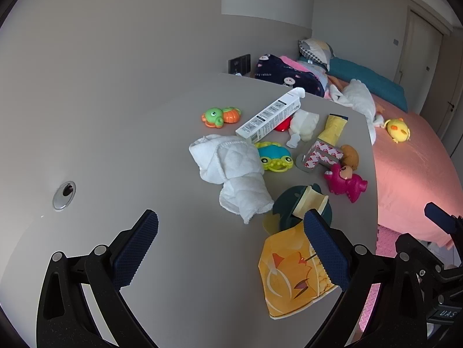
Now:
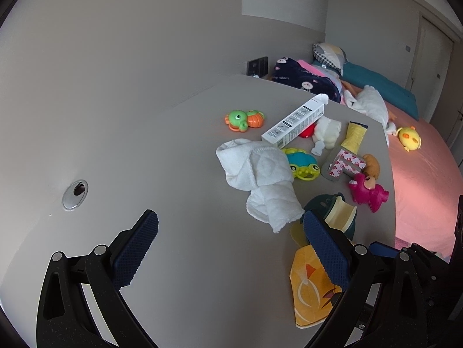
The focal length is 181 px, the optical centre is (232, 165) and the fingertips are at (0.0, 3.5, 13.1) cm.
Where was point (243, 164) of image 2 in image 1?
[211, 158]
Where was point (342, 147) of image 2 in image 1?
[318, 139]
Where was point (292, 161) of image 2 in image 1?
[264, 154]
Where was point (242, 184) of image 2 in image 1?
[212, 177]
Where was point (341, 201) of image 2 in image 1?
[311, 191]
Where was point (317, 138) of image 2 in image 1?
[293, 131]
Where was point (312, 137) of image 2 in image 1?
[289, 130]
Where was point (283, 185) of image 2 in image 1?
[252, 177]
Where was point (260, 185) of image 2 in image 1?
[230, 178]
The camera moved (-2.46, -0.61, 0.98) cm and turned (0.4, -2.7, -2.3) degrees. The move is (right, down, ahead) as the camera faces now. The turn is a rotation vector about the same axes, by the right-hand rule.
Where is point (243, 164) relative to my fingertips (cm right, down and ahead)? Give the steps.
Same point in image 1: (211, 158)
Lens distortion: small
Corrected for the turn = (211, 158) rotated by (-0.4, 2.7, 2.3) degrees = (220, 159)
Parallax in x = 220 − 243 = -23 px
Pixels from centre = 220 − 232 = -12 px
Depth = (focal length × move right − pixels from centre × move ahead) / parallax = (181 × (-2.46) − (-12) × 0.98) / (-23) = (-445.26 − (-11.76)) / (-23) = -433.5 / (-23) = 18.8 cm
Right of the camera = (x − centre x) × depth / focal length = (243 − 232) × 18.8 / 181 = 1.1 cm
Down from the camera = (y − centre y) × depth / focal length = (164 − 165) × 18.8 / 181 = -0.1 cm
From the fingertips = (right, down, depth) − fingertips = (1.1, -0.1, 18.8) − (0.0, 3.5, 13.1) = (1.1, -3.6, 5.7) cm
If I closed now, would that point be between the fingertips? no
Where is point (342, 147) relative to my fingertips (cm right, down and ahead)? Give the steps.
Same point in image 1: (318, 139)
Lens distortion: too large to triangulate
Depth ≈ 24.7 cm
Right of the camera ≈ 17.6 cm
Down from the camera ≈ -2.9 cm
From the fingertips = (right, down, depth) − fingertips = (17.6, -2.9, 24.7) − (0.0, 3.5, 13.1) = (17.6, -6.4, 11.6) cm
If I closed now, would that point be between the fingertips? no
